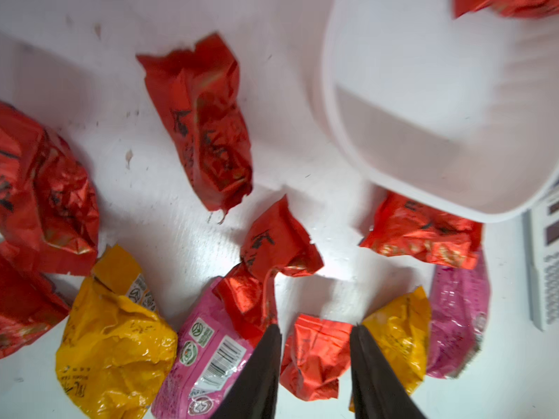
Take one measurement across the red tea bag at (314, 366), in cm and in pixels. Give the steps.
Actual size ≈ 6.5 cm
Edges: (308, 400), (325, 319)
Size in pixels = √((325 - 308)² + (400 - 319)²) = 83 px
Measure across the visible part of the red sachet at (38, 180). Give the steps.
Actual size ≈ 7.7 cm
Edges: (38, 123), (38, 271)
Size in pixels = 271 - 123 = 148 px
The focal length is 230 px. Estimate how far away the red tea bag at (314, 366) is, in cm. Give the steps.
Distance = focal length × actual size / size in pixels = 230 × 6.5 / 83 = 18.0 cm
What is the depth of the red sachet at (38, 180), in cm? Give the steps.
Distance = focal length × actual size / size in pixels = 230 × 7.7 / 148 = 12.0 cm
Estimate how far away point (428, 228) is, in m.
0.17
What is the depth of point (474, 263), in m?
0.18
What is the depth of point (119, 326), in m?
0.12
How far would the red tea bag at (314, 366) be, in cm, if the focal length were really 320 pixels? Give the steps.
Distance = focal length × actual size / size in pixels = 320 × 6.5 / 83 = 25.1 cm
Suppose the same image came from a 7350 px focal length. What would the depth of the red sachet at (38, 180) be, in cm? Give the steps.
Distance = focal length × actual size / size in pixels = 7350 × 7.7 / 148 = 382.4 cm
